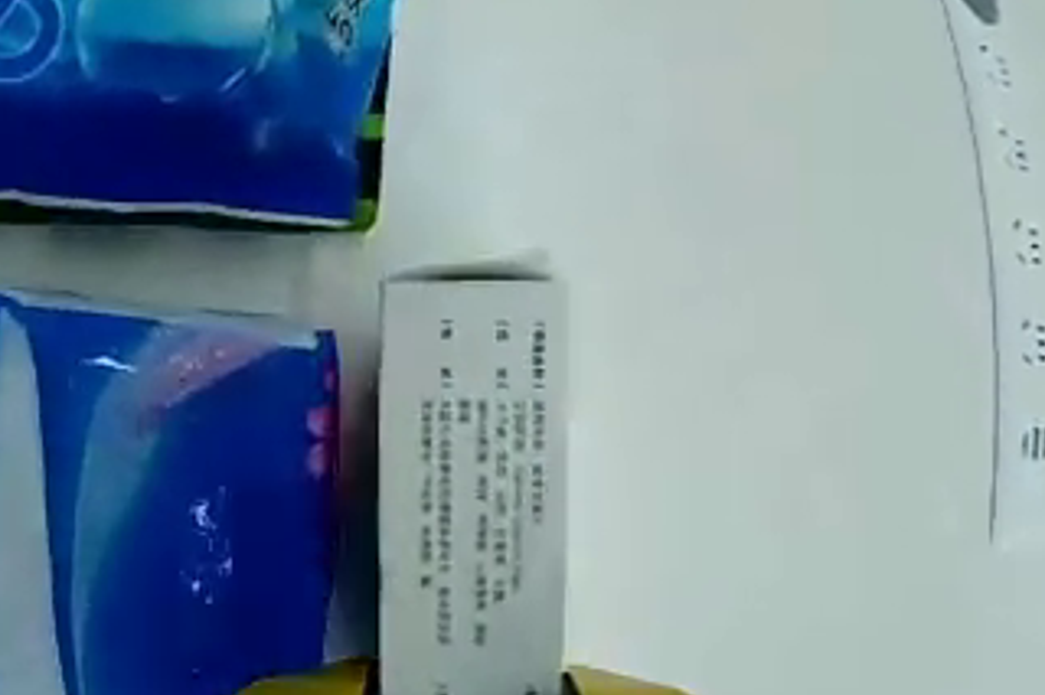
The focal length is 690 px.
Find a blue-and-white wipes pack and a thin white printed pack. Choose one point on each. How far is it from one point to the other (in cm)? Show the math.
Blue-and-white wipes pack: at (161, 37), depth ≈ 9.4 cm
Thin white printed pack: at (475, 347), depth ≈ 9.8 cm
Offset in the image plane ≈ 7.1 cm
Depth offset = 9.8 − 9.4 = 0.4 cm
Straight-line distance = √(offset in the image plane² + depth offset²) = √(7.1² + 0.4²) = 7.1 cm
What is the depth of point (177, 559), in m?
0.094
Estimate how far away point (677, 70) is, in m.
0.183
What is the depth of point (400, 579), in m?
0.096
